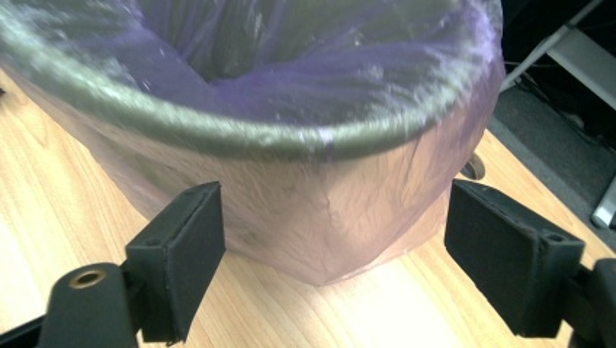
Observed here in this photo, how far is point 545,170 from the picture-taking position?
1.51 meters

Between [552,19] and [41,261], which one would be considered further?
[552,19]

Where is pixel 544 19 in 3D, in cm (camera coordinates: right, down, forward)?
(117.9, -77.4, 155.3)

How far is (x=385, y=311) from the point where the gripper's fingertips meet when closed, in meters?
0.21

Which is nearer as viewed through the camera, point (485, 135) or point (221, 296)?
point (221, 296)

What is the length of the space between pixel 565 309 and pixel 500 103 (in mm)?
1938

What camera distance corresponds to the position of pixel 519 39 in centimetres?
168.4

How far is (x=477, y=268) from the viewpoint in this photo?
85 mm

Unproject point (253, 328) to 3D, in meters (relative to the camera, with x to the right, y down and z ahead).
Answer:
(-0.041, 0.118, 0.241)

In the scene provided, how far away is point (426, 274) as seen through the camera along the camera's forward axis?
1.008ft

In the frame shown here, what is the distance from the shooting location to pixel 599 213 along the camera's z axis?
4.599 ft

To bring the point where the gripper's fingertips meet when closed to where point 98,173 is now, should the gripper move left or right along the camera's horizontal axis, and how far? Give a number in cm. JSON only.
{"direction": "left", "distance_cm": 18.6}

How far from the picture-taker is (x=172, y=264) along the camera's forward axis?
0.07m

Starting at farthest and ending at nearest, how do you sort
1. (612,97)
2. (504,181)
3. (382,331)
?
(612,97) → (504,181) → (382,331)

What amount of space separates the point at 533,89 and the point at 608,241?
896 mm

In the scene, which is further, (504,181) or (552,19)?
(552,19)

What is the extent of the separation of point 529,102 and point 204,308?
82.27 inches

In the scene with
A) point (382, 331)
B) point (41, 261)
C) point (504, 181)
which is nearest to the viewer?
point (41, 261)

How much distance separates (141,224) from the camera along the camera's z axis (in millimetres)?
257

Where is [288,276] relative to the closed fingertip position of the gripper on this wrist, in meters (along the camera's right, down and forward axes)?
(-0.024, 0.078, 0.155)

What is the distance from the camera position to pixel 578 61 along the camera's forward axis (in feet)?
4.94

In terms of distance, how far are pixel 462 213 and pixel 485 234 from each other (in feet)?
0.04

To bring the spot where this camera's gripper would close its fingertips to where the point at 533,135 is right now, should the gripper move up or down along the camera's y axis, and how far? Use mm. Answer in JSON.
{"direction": "up", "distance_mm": 213}

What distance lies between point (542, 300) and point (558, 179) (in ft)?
6.05

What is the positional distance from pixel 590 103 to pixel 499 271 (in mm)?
2210

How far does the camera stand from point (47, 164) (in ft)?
0.85

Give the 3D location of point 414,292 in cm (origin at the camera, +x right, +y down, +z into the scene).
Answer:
(10.2, 11.0, 29.5)
